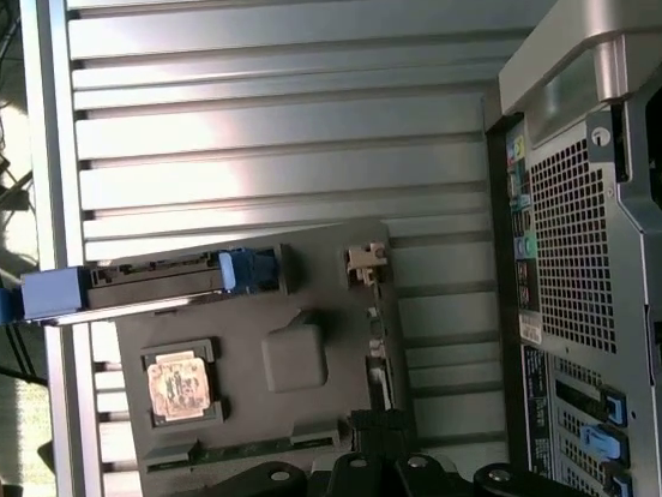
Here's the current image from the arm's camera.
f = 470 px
the point at (157,246) depth from viewpoint	37.7 cm
the point at (322,25) depth (from camera)	37.9 cm
distance between the point at (199,329) and the point at (23,41)	26.9 cm
the point at (150,163)/the point at (531,156) farther from lens	the point at (150,163)
the point at (23,41) z-depth	38.7 cm
